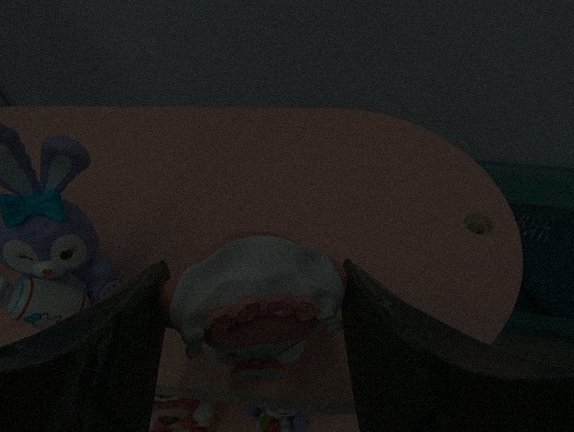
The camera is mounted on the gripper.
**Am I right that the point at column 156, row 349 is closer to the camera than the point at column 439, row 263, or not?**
yes

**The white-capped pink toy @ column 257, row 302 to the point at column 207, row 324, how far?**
1.6 cm

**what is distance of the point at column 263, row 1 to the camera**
55.5 cm

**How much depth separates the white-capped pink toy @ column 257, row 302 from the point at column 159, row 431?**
17.4 cm

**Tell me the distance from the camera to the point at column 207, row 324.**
11.2 cm

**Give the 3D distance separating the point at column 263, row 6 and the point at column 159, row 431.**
51.9 cm

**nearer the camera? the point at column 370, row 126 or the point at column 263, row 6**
the point at column 370, row 126

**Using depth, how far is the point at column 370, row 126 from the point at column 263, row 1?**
38.7 cm

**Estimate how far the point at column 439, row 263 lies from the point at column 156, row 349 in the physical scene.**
13.1 cm

